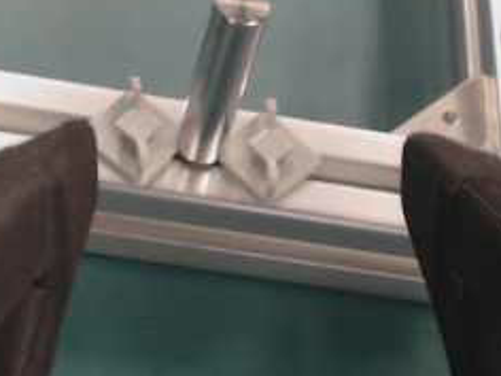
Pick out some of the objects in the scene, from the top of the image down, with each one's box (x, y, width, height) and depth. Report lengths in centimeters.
- grey plastic clip: [91, 76, 85, 109], 31.6 cm
- grey plastic clip: [221, 98, 100, 104], 32.1 cm

